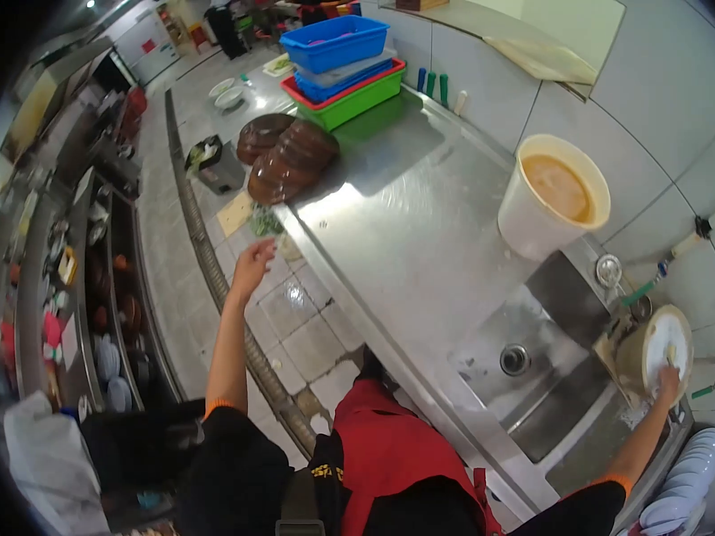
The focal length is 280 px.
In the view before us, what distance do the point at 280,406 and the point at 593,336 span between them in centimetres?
157.9

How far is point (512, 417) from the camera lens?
28.10 inches

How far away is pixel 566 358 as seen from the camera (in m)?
0.731

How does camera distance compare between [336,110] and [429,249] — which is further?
[336,110]

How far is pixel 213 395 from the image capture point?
14.52 inches

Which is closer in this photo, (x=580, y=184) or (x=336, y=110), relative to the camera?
(x=580, y=184)

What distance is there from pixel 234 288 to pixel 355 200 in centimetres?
45.3

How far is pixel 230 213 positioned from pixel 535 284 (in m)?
2.001

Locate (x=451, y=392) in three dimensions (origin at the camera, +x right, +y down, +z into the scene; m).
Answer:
(0.211, 0.285, 0.552)

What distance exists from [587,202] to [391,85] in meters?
0.736

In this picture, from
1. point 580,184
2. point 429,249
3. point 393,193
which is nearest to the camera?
point 580,184

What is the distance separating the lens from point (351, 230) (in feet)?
2.443

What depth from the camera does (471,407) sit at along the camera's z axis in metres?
0.526

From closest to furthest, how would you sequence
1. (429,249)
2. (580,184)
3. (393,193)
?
(580,184) < (429,249) < (393,193)

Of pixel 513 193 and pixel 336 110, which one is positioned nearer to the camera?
pixel 513 193

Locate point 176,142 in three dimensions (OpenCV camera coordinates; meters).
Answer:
(-2.139, -1.455, 2.437)

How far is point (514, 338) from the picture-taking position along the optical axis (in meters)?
0.851

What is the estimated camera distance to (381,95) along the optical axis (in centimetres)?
84.0

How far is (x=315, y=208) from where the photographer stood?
79.4 cm

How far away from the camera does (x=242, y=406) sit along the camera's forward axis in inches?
15.47

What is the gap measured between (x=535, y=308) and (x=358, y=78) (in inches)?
40.03

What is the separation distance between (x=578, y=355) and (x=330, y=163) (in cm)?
108.0

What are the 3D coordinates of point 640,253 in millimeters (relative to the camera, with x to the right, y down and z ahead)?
(721, -49, 418)
